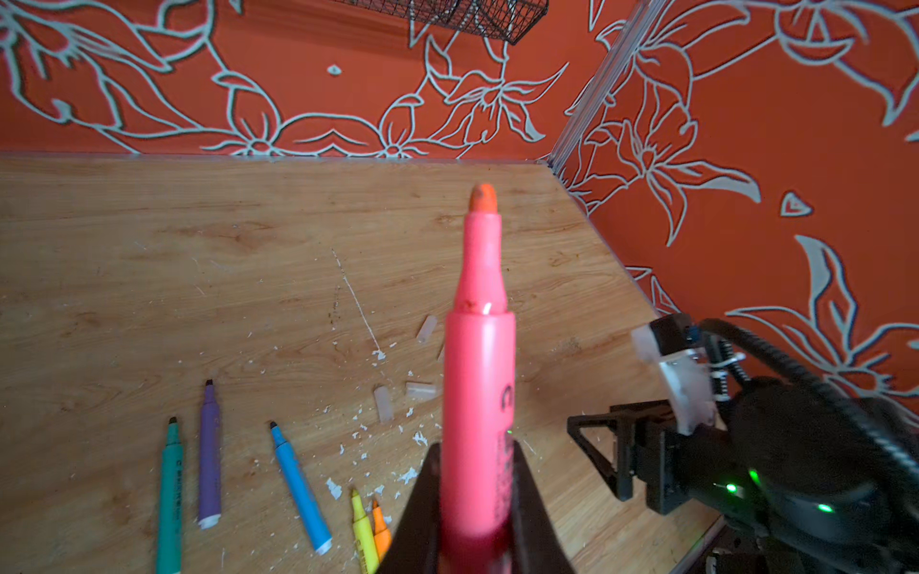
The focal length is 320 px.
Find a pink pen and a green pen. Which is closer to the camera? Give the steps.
Pink pen: at (476, 449), depth ≈ 6.5 cm
Green pen: at (170, 481), depth ≈ 27.9 cm
Compare the depths: 6.5 < 27.9
Closer: pink pen
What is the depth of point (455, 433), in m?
0.066
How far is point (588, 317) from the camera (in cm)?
58.2
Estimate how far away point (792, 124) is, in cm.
50.6
